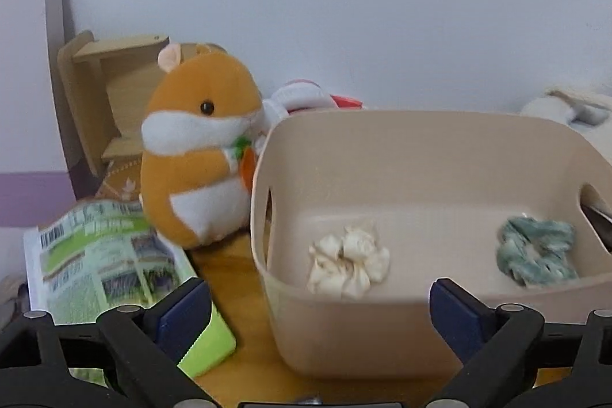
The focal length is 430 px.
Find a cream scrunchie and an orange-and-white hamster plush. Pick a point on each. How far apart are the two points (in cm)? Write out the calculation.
Cream scrunchie: pixel (349, 263), depth ≈ 35.4 cm
Orange-and-white hamster plush: pixel (199, 146), depth ≈ 33.1 cm
Gap in the image plane ≈ 15.4 cm
Depth gap = 35.4 - 33.1 = 2.3 cm
Straight-line distance = sqrt(gap in the image plane^2 + depth gap^2) = sqrt(15.4^2 + 2.3^2) = 15.6 cm
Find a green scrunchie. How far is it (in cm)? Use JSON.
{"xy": [535, 258], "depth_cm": 36.2}
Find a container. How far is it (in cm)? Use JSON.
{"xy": [448, 151], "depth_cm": 40.1}
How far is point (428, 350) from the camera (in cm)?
25.7
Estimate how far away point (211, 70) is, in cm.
33.4
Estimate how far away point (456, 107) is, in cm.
57.3
